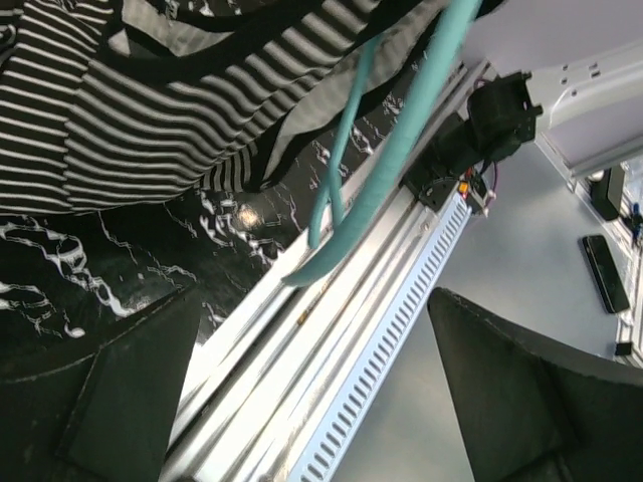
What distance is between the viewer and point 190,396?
12.88 inches

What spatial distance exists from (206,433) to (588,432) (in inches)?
12.72

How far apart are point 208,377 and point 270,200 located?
188mm

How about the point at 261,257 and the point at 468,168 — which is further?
the point at 468,168

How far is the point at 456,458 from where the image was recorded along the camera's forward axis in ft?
1.443

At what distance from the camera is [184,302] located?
0.128 meters

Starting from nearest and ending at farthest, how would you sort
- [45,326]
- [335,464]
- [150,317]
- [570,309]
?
1. [150,317]
2. [45,326]
3. [335,464]
4. [570,309]

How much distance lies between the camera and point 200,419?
0.326 m

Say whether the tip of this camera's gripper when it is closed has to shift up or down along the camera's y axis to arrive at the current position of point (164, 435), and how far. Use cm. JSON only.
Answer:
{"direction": "down", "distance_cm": 3.6}

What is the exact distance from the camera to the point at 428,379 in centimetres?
45.4

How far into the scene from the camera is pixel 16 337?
0.922 ft

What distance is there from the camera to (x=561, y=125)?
29.82 inches

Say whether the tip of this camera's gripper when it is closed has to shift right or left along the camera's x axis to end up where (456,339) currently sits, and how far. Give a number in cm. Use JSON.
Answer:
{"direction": "right", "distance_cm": 4.3}

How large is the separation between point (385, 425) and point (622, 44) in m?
0.710

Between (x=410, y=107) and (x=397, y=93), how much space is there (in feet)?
1.599

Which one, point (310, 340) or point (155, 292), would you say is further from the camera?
point (310, 340)

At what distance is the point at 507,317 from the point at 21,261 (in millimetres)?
566

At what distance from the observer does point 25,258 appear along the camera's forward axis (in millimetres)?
298

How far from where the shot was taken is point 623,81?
1.389 feet

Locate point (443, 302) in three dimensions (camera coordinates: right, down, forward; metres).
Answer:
(0.042, 0.020, 0.135)

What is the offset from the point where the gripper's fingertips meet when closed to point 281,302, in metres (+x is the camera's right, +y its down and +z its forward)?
(-0.039, 0.039, 0.245)

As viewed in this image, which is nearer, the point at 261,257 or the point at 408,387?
the point at 261,257

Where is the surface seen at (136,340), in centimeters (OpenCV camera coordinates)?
(-4.5, 2.3, 9.5)

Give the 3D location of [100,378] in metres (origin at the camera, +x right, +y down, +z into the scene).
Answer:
(-0.046, 0.027, 0.080)

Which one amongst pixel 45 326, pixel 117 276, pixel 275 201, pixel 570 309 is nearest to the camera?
pixel 45 326

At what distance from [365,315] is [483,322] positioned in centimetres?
33.9

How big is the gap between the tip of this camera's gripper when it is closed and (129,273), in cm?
24.4
